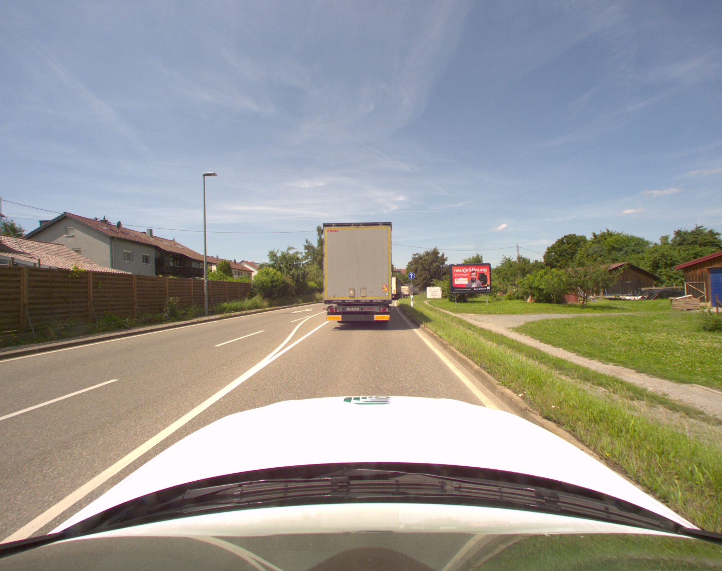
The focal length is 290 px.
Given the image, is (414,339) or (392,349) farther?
(414,339)

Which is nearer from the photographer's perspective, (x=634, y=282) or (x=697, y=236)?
(x=634, y=282)

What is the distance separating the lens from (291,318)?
15575 mm

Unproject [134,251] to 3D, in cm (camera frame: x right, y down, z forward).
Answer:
(-2714, -394, 3477)

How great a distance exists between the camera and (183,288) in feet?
50.1

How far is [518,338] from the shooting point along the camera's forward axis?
35.3 ft

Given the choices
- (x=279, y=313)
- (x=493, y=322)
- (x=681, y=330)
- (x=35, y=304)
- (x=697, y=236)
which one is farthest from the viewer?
(x=697, y=236)

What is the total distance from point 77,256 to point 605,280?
4535cm

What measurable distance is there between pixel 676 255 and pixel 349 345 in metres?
51.5

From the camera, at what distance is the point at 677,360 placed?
6.68 metres

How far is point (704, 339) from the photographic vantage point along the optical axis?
29.0 feet

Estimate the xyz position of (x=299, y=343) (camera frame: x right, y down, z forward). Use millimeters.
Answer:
(-1769, 1630, 8265)

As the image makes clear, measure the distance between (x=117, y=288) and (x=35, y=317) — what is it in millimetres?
2891

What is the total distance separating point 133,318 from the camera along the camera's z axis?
39.0 ft

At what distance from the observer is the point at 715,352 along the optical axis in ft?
23.6

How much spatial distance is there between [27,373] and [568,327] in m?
16.3

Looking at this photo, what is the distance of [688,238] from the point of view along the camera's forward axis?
47.7 metres

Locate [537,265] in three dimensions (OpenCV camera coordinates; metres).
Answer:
(41.77, -4.57, 68.20)

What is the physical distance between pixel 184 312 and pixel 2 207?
17.0 m

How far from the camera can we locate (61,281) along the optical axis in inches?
365

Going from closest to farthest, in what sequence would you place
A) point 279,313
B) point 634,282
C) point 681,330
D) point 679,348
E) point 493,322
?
point 679,348, point 681,330, point 493,322, point 279,313, point 634,282

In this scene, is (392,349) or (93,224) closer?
(392,349)

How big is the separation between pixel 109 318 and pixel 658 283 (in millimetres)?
53745
